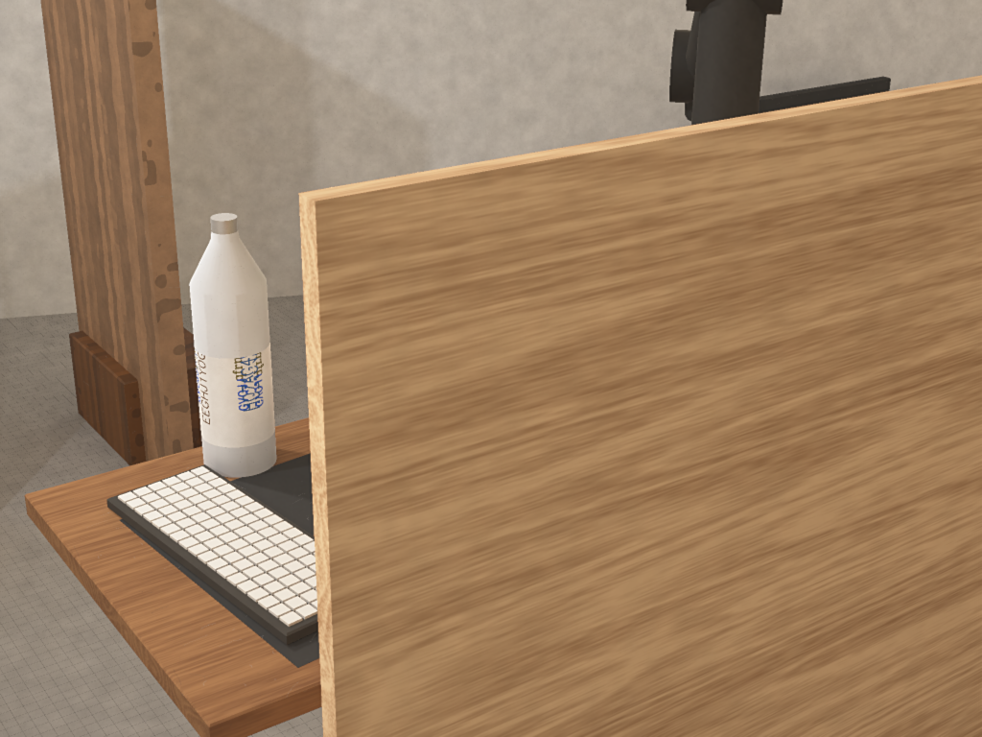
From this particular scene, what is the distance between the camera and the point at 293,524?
1517mm

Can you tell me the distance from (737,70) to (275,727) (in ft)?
5.073

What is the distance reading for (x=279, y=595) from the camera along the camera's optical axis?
138.1 centimetres

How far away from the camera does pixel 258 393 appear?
5.300ft

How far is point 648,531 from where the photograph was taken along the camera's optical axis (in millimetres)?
1076

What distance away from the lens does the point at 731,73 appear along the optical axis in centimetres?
158.5

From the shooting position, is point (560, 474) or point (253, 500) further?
point (253, 500)

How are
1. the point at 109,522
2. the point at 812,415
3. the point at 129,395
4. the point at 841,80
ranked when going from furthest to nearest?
the point at 841,80 > the point at 129,395 > the point at 109,522 > the point at 812,415

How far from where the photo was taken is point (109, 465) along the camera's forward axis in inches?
136.71

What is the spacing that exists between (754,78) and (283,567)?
773 millimetres

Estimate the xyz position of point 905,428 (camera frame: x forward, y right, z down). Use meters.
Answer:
(1.235, 0.373, 0.054)

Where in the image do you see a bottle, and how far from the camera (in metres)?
(233, 355), 1.581 metres

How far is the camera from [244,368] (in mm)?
1592

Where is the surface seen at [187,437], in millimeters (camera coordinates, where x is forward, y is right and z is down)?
(3318, -734, 166)

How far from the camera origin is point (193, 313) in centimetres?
158.4

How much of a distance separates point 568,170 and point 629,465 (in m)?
0.249

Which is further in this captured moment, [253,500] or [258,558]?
[253,500]

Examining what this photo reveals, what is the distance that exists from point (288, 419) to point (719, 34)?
2358mm
